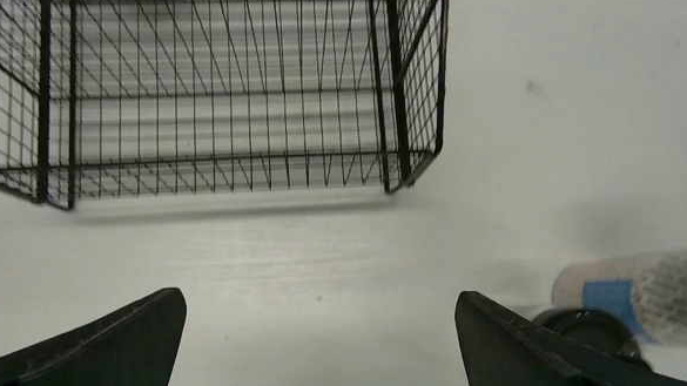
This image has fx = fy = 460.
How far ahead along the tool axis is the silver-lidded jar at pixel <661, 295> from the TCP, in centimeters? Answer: approximately 5.7 centimeters
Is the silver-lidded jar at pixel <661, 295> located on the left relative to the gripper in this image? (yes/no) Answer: no
